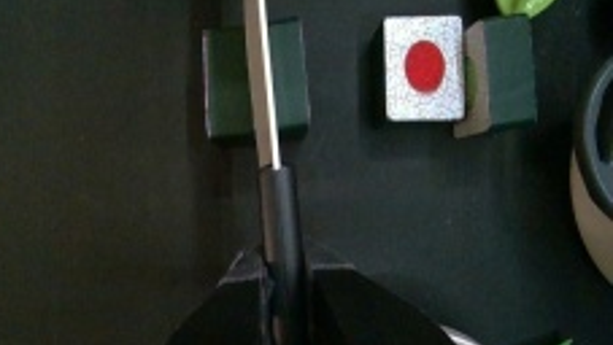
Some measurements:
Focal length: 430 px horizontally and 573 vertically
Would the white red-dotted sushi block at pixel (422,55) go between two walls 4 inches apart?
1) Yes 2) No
1
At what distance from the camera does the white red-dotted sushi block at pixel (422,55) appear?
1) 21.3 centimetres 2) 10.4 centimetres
1
